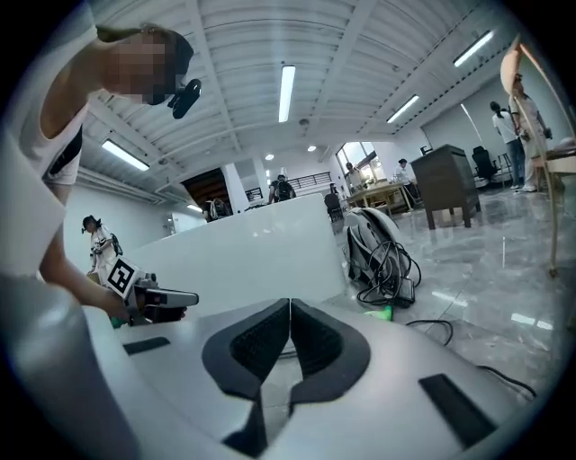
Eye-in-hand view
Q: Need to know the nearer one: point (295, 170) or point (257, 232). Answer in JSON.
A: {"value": "point (257, 232)"}
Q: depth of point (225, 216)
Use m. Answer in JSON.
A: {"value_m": 2.42}
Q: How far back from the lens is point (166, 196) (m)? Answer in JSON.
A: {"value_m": 3.36}
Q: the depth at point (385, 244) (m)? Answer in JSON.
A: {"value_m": 0.55}
